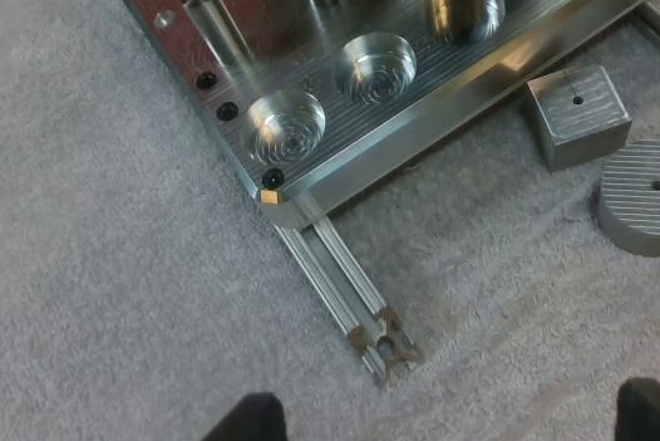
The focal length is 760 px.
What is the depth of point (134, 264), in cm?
40.3
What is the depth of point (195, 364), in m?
0.376
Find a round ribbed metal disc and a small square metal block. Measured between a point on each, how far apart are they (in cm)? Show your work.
Round ribbed metal disc: at (656, 194), depth ≈ 35.2 cm
Small square metal block: at (584, 121), depth ≈ 37.1 cm
Difference in the image plane ≈ 4.6 cm
Depth difference = 37.1 - 35.2 = 1.9 cm
Distance = sqrt(difference in the image plane^2 + depth difference^2) = sqrt(4.6^2 + 1.9^2) = 5.0 cm
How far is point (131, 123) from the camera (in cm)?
44.2
